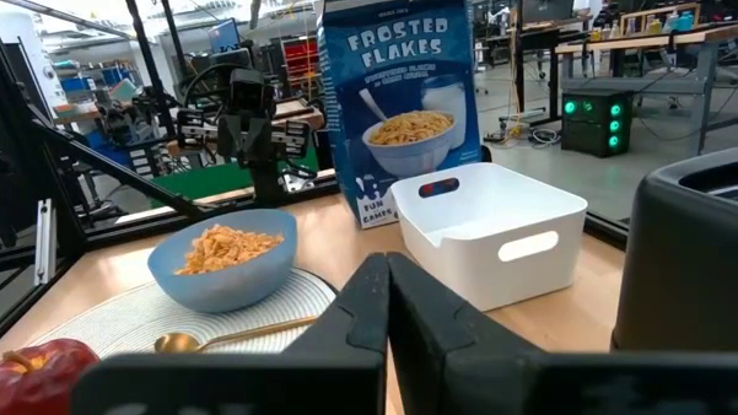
in-plane offset from the gripper's centerline to the spoon near (177, 341)	16.5 cm to the left and 18.8 cm down
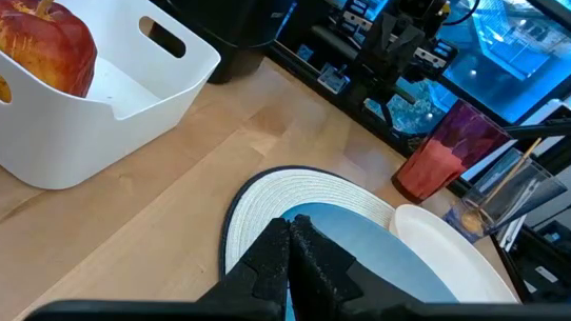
in-plane offset from the gripper's centerline to the red apple	14.3 cm to the left and 6.8 cm up
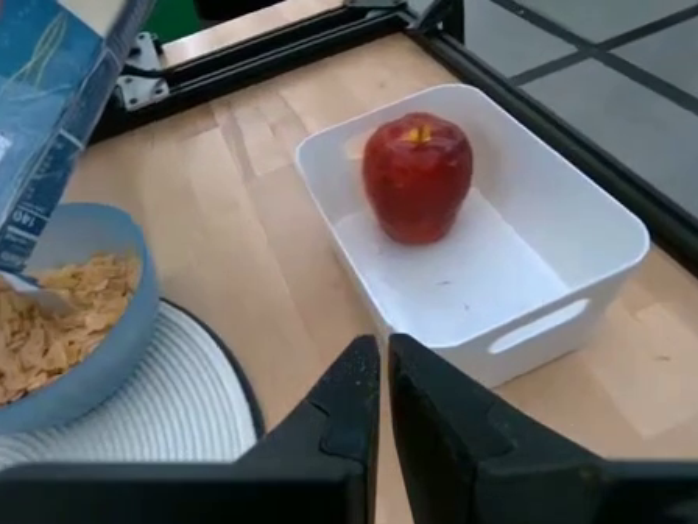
in-plane offset from the gripper's centerline to the red apple near (418, 150)	4.5 cm to the right and 1.9 cm up
